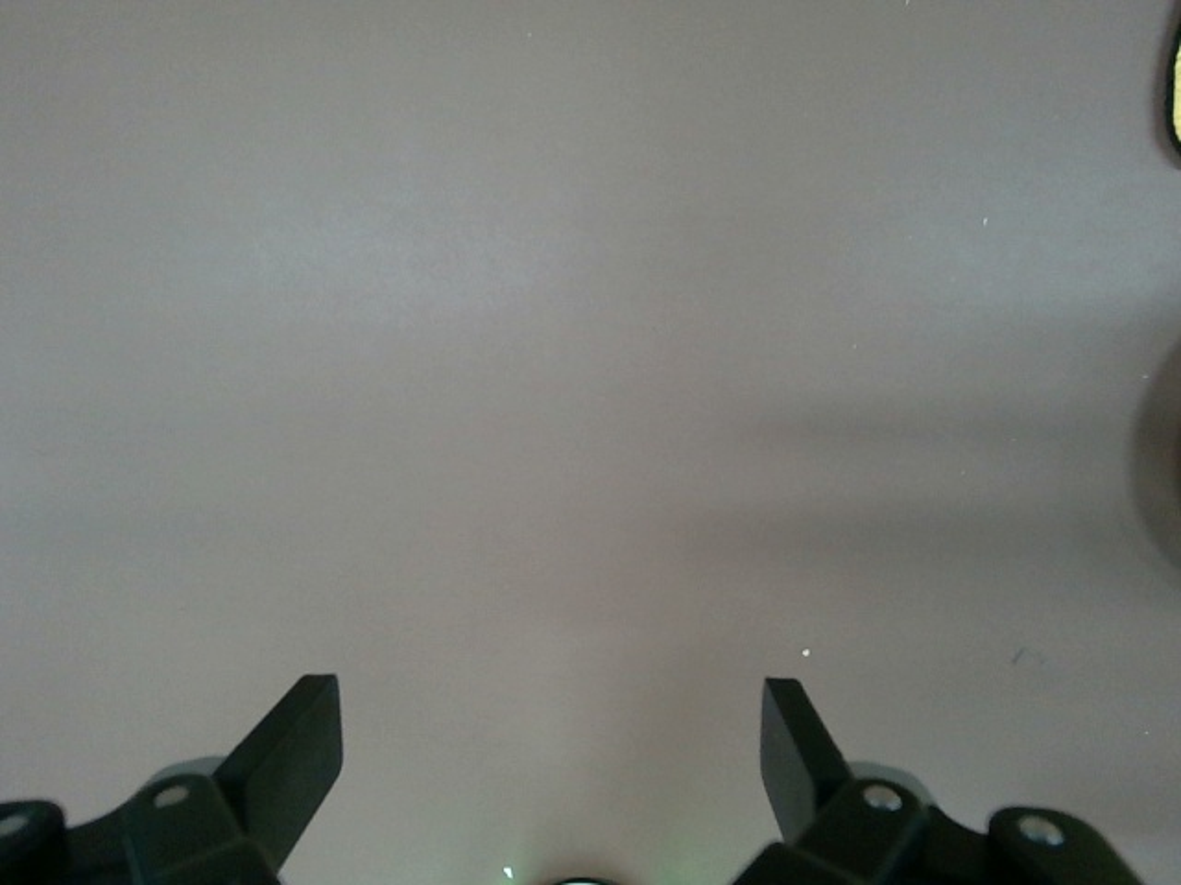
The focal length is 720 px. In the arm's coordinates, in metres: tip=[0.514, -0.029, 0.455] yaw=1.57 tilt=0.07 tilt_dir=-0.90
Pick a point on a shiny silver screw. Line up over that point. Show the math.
Shiny silver screw: at (1036, 828)
Spot straight below the gripper: (613, 452)
Error right in the picture: about 0.073 m
Error up in the picture: about 0.019 m (measured in the arm's xy plane; from this camera angle, the point appears below the landing spot)
Picture right, in the arm's axes = (cos(yaw), sin(yaw)) = (cos(1.57), sin(1.57)) = (0.001, 1.000)
Picture up, in the arm's axes = (-sin(yaw), cos(yaw)) = (-1.000, 0.001)
Move = error right * picture right + error up * picture up = 0.073 * (0.001, 1.000) + 0.019 * (-1.000, 0.001) = (-0.019, 0.073) m
Target = tip + move = (0.514, -0.029) + (-0.019, 0.073) = (0.495, 0.044) m
Length of the move = sqrt((-0.019)^2 + 0.073^2) = 0.075 m
Already lined up (within 0.02 m)? 0.075 >= 0.02, so no
